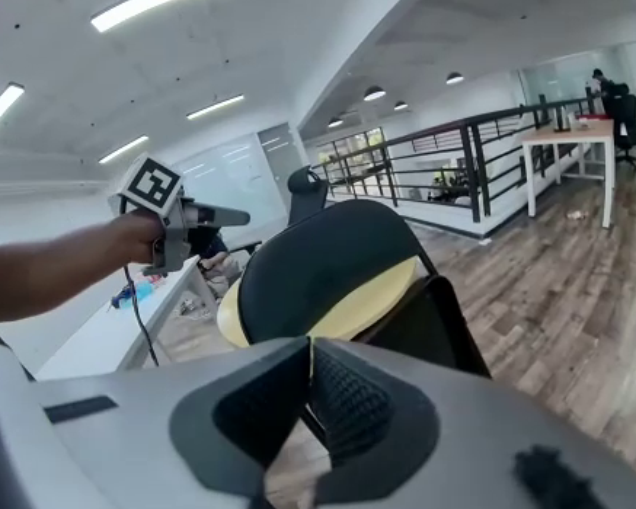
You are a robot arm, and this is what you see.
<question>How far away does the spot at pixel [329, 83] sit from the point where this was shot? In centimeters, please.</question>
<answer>I'd estimate 275.3 cm.</answer>
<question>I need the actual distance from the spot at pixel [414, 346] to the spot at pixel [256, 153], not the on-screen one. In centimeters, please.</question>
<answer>Looks like 542.3 cm.</answer>
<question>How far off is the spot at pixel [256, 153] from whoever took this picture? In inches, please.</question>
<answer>I'd say 191.1 in.</answer>
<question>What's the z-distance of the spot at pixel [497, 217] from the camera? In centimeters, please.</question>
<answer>It's roughly 163.9 cm from the lens.</answer>
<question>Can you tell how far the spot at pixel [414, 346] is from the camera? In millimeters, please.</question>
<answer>I'd say 451 mm.</answer>
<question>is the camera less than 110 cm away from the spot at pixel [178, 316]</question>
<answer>no</answer>
